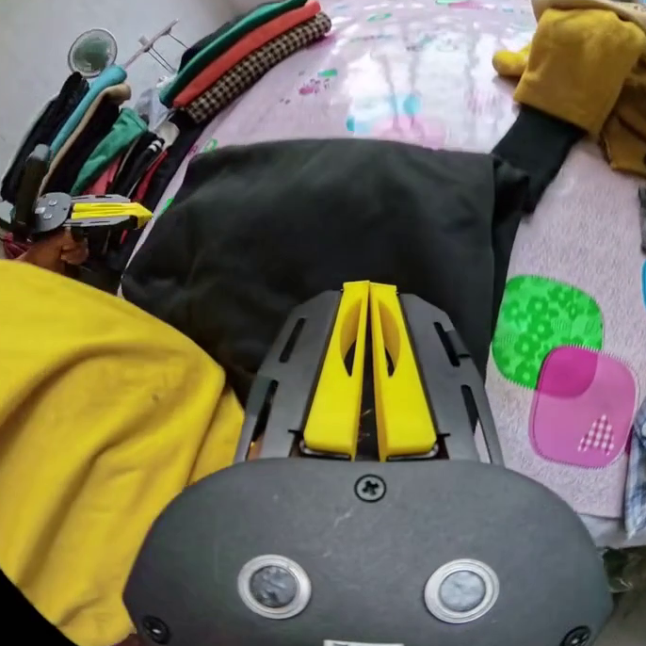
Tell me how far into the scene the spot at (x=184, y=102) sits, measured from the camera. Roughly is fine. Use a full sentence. In camera coordinates, the spot at (x=184, y=102) has a depth of 58 centimetres.
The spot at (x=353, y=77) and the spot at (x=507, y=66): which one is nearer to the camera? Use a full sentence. Of the spot at (x=353, y=77) and the spot at (x=507, y=66), the lower depth value goes to the spot at (x=507, y=66).
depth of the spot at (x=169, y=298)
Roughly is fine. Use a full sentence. The depth of the spot at (x=169, y=298) is 37 centimetres.
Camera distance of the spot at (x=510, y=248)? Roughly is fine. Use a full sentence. The camera sees the spot at (x=510, y=248) at a depth of 24 centimetres.
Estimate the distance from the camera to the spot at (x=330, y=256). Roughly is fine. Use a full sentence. From the viewpoint of this photo, the spot at (x=330, y=256) is 28 centimetres away.
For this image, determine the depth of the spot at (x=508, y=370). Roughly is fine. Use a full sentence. The camera sees the spot at (x=508, y=370) at a depth of 23 centimetres.
